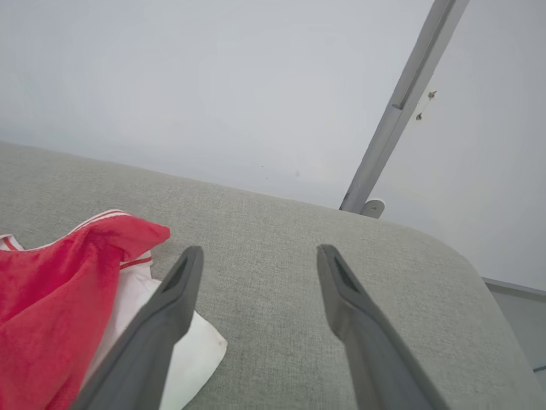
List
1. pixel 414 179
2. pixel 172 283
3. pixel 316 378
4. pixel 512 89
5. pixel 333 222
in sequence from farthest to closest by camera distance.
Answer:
pixel 414 179
pixel 512 89
pixel 333 222
pixel 316 378
pixel 172 283

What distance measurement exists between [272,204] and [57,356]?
0.26 m

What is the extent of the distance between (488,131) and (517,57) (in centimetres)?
11.8

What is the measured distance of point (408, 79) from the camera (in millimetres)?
442

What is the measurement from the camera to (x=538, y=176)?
21.06 inches

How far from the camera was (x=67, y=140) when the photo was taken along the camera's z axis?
499 mm

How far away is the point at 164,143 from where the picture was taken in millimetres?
498

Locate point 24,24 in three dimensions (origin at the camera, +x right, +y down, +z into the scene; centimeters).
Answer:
(-37.4, -27.3, 37.4)

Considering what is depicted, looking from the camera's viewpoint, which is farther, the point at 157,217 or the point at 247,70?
the point at 247,70

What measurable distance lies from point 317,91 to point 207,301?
0.34 meters

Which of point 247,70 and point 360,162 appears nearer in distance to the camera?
point 247,70

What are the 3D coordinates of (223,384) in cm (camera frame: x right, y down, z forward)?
(-3.2, 11.8, 18.0)

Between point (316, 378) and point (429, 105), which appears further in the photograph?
point (429, 105)

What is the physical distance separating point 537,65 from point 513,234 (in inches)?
14.21

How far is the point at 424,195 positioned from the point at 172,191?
492mm

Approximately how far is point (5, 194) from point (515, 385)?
512 millimetres

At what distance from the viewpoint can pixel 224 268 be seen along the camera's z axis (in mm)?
251

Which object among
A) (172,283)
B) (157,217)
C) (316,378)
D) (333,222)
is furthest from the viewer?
(333,222)

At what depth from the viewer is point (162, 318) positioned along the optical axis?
0.07 m

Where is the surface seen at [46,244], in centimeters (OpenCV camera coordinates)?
(-19.8, 3.4, 22.7)

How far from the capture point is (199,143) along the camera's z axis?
0.50 m

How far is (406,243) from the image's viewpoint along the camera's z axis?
35.7 cm

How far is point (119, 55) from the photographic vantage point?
15.87 inches
